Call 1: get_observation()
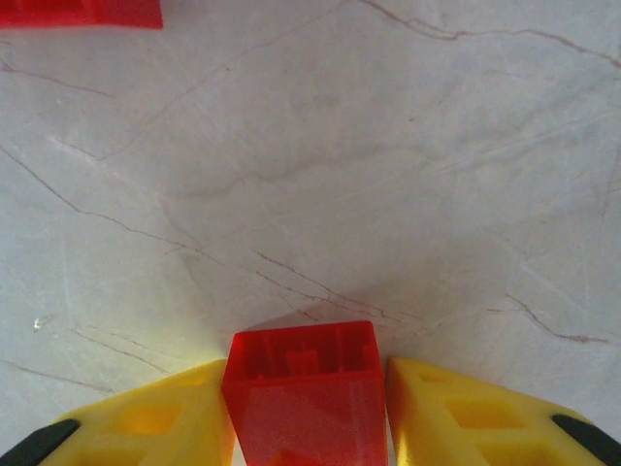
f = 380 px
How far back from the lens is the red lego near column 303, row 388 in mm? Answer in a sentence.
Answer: In camera coordinates, the red lego near column 303, row 388 has a depth of 74 millimeters.
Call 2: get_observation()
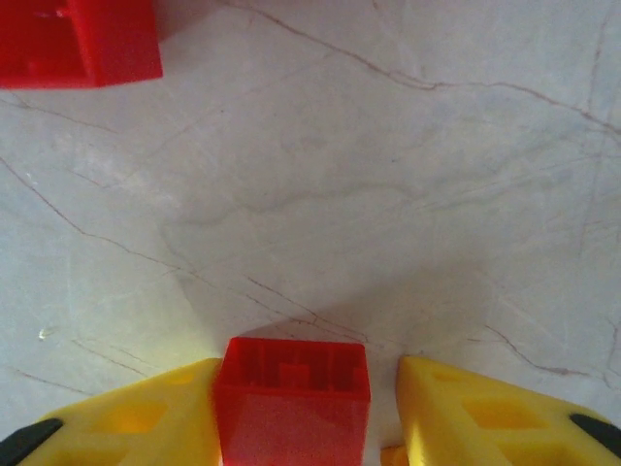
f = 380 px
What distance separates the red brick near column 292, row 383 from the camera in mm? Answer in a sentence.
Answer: Along the camera's viewing axis, the red brick near column 292, row 383 is 81 millimeters out.
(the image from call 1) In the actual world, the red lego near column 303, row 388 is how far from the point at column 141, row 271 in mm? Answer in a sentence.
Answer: The red lego near column 303, row 388 and the point at column 141, row 271 are 41 millimeters apart.
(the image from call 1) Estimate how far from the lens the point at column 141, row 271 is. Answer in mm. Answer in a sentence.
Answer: Looking through the camera, the point at column 141, row 271 is about 79 millimeters away.
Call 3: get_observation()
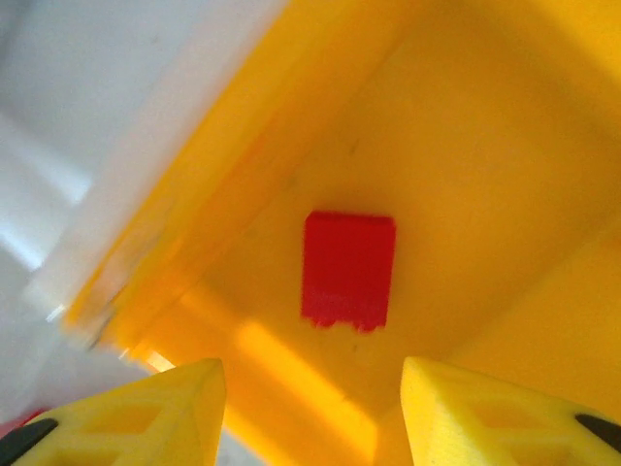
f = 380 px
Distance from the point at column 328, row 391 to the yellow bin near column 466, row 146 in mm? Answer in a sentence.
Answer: The real-world distance between the yellow bin near column 466, row 146 and the point at column 328, row 391 is approximately 114 millimeters.
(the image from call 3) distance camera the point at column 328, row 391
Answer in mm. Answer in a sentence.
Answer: In camera coordinates, the point at column 328, row 391 has a depth of 164 millimeters.
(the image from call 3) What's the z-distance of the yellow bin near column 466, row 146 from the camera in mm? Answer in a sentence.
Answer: The distance between the lens and the yellow bin near column 466, row 146 is 134 millimeters.
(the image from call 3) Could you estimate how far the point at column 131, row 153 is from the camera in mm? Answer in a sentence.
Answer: The point at column 131, row 153 sits 156 millimeters from the camera.
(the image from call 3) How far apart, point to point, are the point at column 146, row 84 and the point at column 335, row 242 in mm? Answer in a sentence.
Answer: The real-world distance between the point at column 146, row 84 and the point at column 335, row 242 is approximately 96 millimeters.
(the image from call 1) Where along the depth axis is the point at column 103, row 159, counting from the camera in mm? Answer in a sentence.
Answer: The camera sees the point at column 103, row 159 at a depth of 69 millimeters.
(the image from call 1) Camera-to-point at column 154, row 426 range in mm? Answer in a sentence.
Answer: From the lens, the point at column 154, row 426 is about 72 millimeters away.
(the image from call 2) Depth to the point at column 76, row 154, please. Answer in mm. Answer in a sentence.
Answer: The point at column 76, row 154 sits 72 millimeters from the camera.
